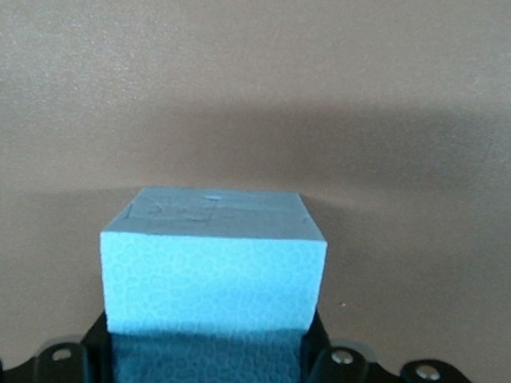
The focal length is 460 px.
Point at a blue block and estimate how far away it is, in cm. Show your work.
Position in the image: (213, 272)
Opposite edges: (105, 310), (312, 314)
Size in the image = sqrt((312 - 105)^2 + (314 - 310)^2) = 207 px
True size ≈ 5.8 cm
Distance from the camera = focal length * true size / size in the image = 460 * 5.8 / 207 = 12.9 cm
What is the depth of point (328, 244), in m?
0.18
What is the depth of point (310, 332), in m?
0.13
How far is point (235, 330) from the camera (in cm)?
13.0
